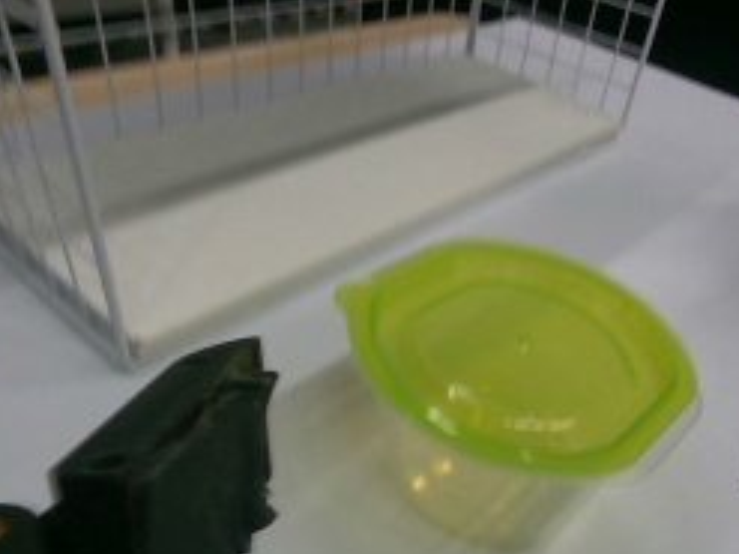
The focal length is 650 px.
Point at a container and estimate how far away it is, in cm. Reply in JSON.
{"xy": [528, 366], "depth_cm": 19.9}
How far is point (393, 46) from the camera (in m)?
0.557
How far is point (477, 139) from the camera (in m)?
0.427
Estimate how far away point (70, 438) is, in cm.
22.3
